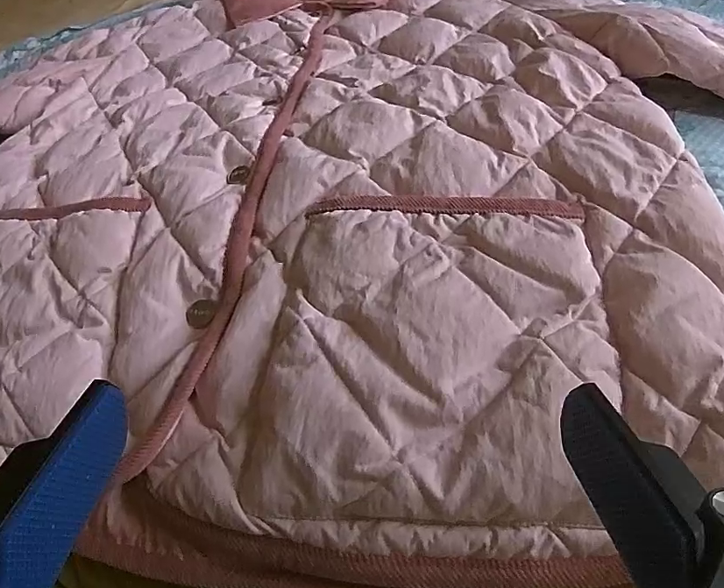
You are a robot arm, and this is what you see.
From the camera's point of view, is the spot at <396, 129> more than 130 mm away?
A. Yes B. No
A
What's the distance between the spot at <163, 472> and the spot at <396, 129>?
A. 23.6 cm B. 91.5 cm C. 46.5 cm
A
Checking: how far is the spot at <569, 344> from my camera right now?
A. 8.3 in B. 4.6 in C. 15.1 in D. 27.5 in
A
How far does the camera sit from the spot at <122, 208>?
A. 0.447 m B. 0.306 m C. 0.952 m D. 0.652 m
B
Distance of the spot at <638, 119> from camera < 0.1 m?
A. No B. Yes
A
